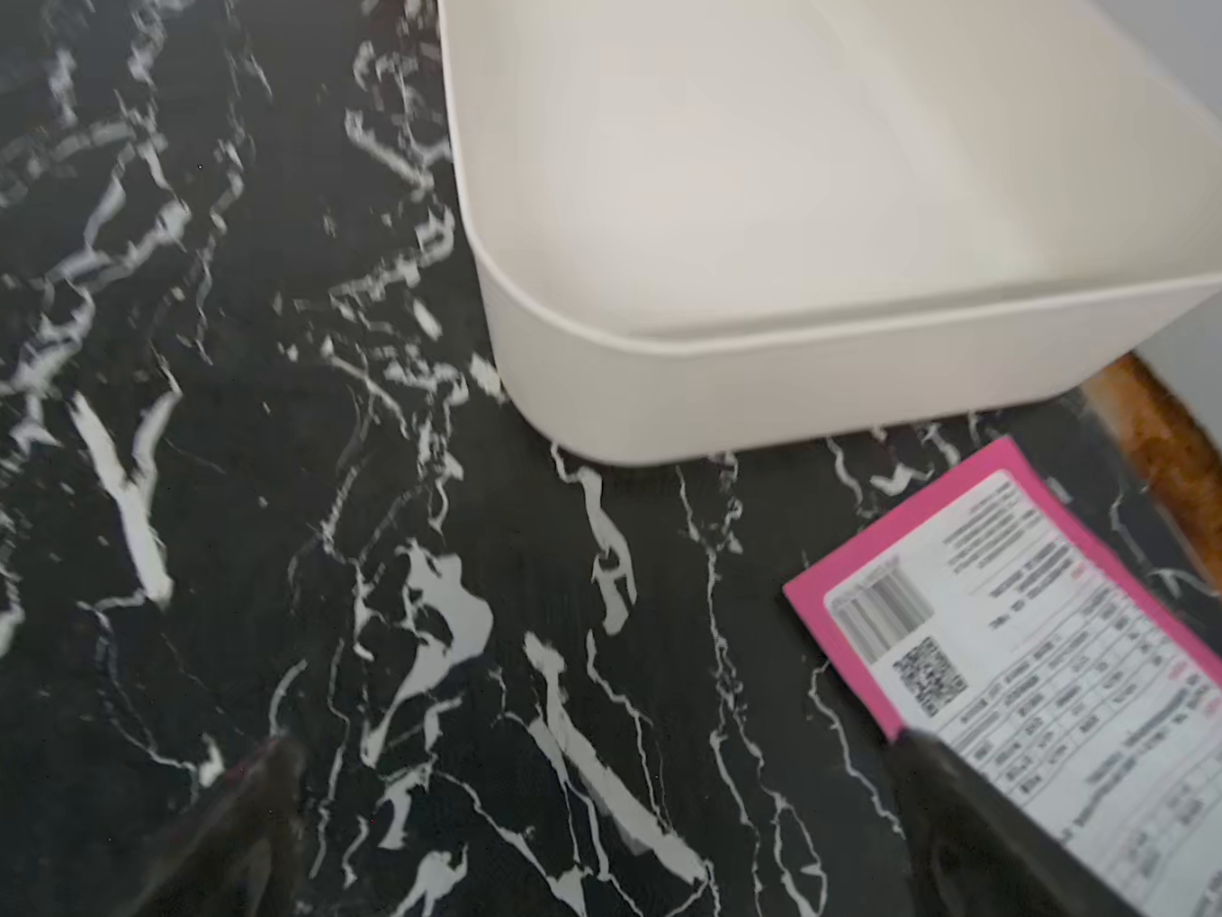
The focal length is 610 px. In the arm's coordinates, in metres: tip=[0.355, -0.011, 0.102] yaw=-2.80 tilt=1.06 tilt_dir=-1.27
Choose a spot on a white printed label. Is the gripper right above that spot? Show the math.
White printed label: pixel (1121, 669)
Going straight down, the gripper lands at: (583, 803)
Error right in the image ≈ 0.169 m
Error up in the image ≈ 0.036 m
Image right, in the arm's axes = (cos(yaw), sin(yaw)) = (cos(-2.80), sin(-2.80)) = (-0.942, -0.335)
Image up, in the arm's axes = (-sin(yaw), cos(yaw)) = (0.335, -0.942)
Move = error right * image right + error up * image up = 0.169 * (-0.942, -0.335) + 0.036 * (0.335, -0.942) = (-0.147, -0.091) m
Goal = tip + move = (0.355, -0.011) + (-0.147, -0.091) = (0.208, -0.102) m
Distance to move = sqrt((-0.147)^2 + (-0.091)^2) = 0.173 m
Lined up (within 0.02 m)? 0.173 >= 0.02, so no
